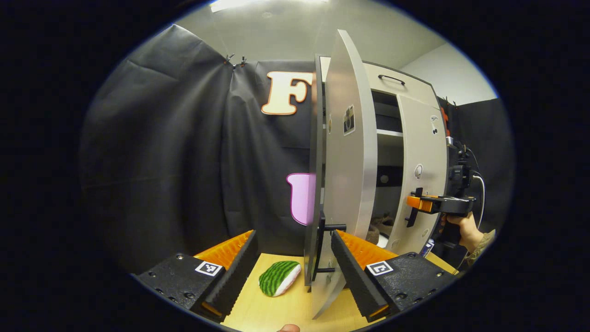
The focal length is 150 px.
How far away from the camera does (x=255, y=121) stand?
653mm

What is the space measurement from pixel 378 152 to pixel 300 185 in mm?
422

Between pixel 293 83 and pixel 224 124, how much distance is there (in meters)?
0.44

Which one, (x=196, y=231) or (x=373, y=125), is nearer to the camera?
(x=373, y=125)

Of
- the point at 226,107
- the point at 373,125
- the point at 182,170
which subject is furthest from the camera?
the point at 226,107

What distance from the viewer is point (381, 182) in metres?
0.64

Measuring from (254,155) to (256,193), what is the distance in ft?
0.67

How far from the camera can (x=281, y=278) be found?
0.44 m

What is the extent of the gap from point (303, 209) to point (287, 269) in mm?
342

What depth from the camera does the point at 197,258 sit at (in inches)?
2.60

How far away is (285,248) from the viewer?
696 mm

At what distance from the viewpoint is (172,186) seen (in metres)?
0.37

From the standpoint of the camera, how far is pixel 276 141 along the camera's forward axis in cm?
67.9

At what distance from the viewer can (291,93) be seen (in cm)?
66.7

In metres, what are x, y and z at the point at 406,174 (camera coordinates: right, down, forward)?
(0.340, 0.019, 0.352)

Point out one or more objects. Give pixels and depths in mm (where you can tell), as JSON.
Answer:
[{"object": "table", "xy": [277, 314]}, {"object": "cabinet", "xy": [364, 76], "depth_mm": 115}, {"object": "shoes", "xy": [380, 226]}, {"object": "watermelon-slice toy", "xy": [278, 277], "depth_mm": 442}]

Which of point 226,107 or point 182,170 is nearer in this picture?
point 182,170

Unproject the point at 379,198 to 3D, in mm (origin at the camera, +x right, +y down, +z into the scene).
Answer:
(426, 166, 643)
